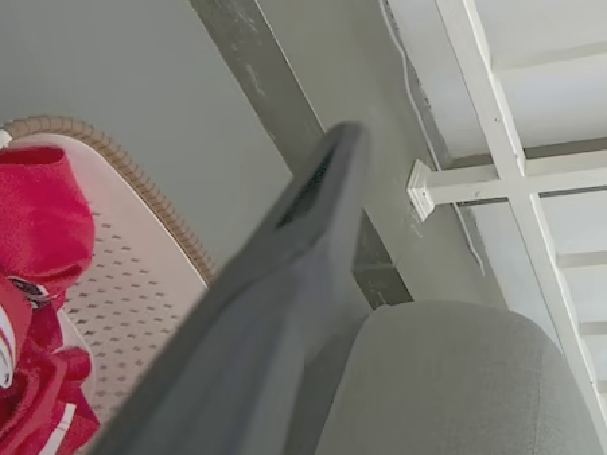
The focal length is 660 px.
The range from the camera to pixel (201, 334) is 7.6 cm.
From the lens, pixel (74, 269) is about 48.1 cm away.
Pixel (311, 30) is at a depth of 81.9 cm.
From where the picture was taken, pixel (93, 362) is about 62.2 cm away.
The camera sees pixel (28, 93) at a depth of 58.5 cm.
